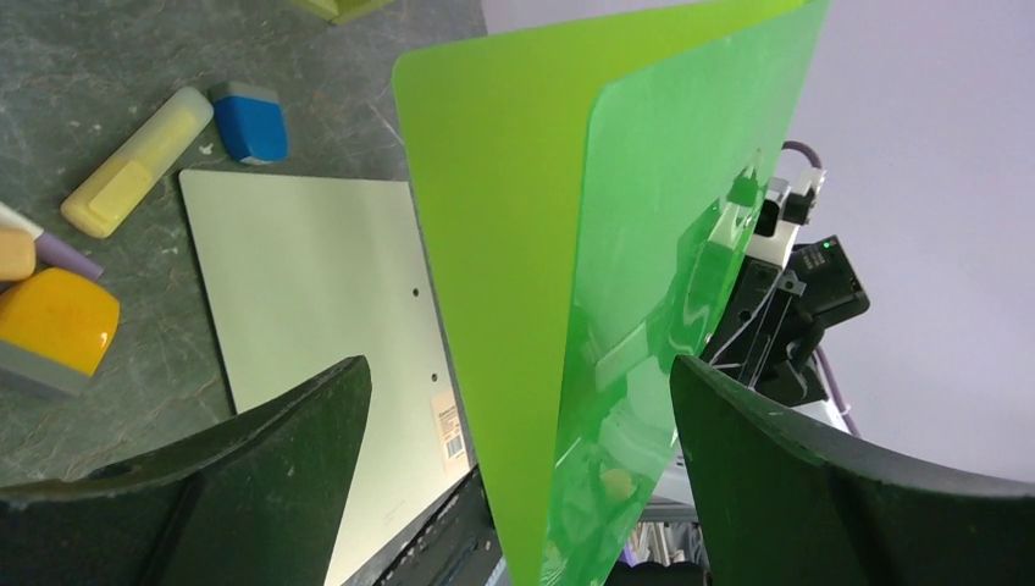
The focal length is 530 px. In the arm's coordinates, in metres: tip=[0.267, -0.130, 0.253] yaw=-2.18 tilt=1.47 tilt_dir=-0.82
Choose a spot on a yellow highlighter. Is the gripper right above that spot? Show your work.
Yellow highlighter: pixel (109, 194)
Going straight down, the gripper lands at: (45, 437)
Gap right in the image ≈ -0.020 m (measured in the arm's xy plane; from this camera angle, the point appears right of the landing spot)
Gap up in the image ≈ 0.119 m
Image right, in the arm's axes = (cos(yaw), sin(yaw)) = (cos(-2.18), sin(-2.18)) = (-0.572, -0.820)
Image up, in the arm's axes = (-sin(yaw), cos(yaw)) = (0.820, -0.572)
Move = gap right × image right + gap up × image up = -0.020 × (-0.572, -0.820) + 0.119 × (0.820, -0.572) = (0.109, -0.052) m
Goal = tip + move = (0.267, -0.130) + (0.109, -0.052) = (0.376, -0.182) m
Length of the move = √(0.109² + (-0.052)²) = 0.121 m
Lined up (within 0.02 m)? 0.121 ≥ 0.02, so no
